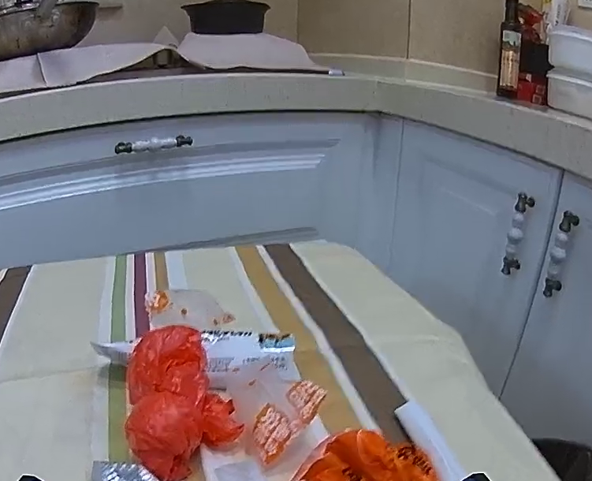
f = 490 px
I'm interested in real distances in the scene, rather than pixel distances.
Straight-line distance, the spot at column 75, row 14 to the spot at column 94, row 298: 644 mm.
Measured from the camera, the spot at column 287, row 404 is 241 mm away.
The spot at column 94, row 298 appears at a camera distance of 407 mm.
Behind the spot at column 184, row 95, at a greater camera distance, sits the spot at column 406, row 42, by 249 mm.
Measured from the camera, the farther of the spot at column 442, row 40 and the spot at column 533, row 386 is the spot at column 442, row 40.
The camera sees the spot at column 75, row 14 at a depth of 771 mm.
